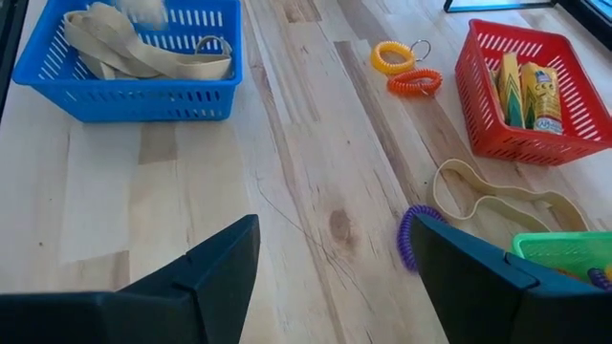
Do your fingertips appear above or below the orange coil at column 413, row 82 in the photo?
below

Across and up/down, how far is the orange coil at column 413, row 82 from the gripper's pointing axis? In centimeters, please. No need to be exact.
right 10 centimeters / up 3 centimeters

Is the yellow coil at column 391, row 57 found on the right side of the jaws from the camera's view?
yes

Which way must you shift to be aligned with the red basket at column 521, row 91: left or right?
right

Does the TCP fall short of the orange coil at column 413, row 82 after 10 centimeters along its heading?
yes

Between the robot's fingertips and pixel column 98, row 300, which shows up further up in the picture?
the robot's fingertips

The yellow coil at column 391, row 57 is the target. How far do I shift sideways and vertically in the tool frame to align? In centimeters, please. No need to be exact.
right 8 centimeters / up 5 centimeters

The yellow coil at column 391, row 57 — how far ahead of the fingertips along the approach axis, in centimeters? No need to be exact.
30 centimeters

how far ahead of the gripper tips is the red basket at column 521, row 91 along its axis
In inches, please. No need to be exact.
9 inches

